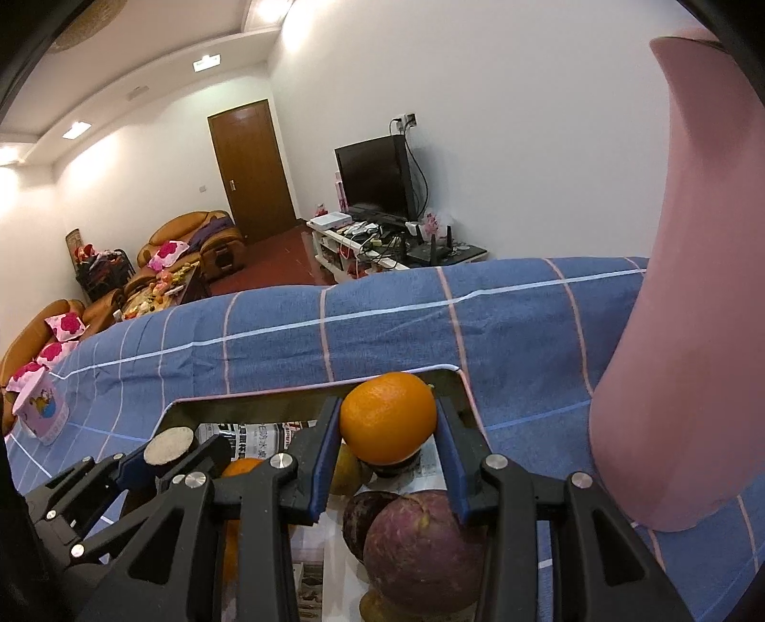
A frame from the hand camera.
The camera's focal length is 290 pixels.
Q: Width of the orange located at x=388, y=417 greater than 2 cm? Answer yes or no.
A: yes
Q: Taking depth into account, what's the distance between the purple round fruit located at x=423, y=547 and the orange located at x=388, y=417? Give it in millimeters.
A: ~47 mm
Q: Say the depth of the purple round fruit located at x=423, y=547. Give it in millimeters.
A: ~67 mm
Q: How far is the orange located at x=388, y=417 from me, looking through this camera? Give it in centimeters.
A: ~10.0 cm
